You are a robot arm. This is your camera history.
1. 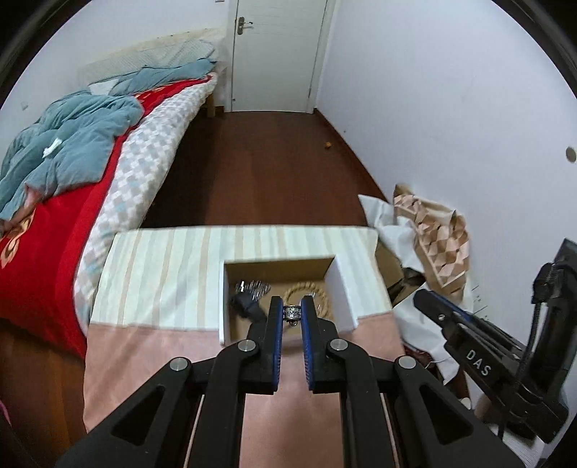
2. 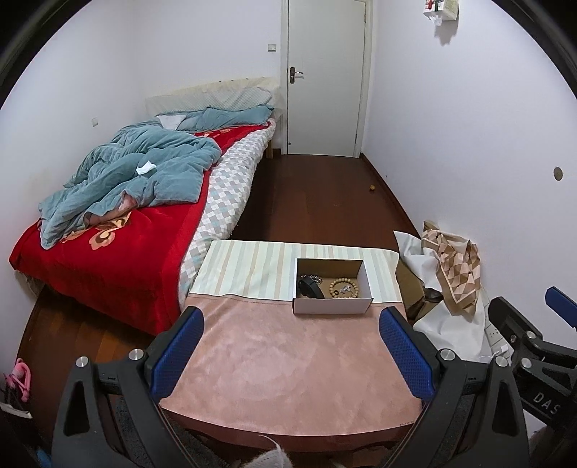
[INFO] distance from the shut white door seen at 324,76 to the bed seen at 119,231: 2.3 m
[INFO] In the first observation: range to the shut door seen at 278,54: 1.5 m
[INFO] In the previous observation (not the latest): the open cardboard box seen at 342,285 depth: 0.3 m
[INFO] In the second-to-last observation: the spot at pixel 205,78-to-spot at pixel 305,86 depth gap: 0.6 m
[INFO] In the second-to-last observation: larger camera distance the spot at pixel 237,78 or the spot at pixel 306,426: the spot at pixel 237,78
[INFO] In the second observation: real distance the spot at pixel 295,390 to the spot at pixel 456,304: 0.8 m
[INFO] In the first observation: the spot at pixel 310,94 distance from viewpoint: 2.0 m
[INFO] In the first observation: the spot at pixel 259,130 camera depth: 1.7 m
